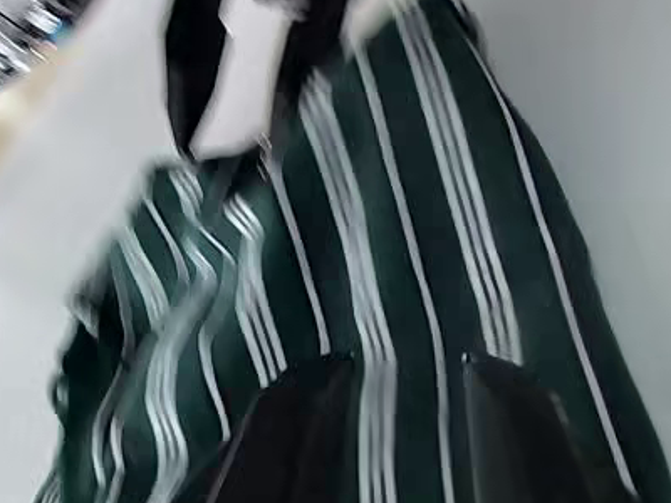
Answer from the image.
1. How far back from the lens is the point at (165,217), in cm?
24.5 cm.
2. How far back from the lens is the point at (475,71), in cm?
16.5 cm.
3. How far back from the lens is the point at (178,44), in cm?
21.5 cm.
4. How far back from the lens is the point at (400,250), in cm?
14.8 cm.
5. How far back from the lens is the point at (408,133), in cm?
16.6 cm.
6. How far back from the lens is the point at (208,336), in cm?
18.8 cm.
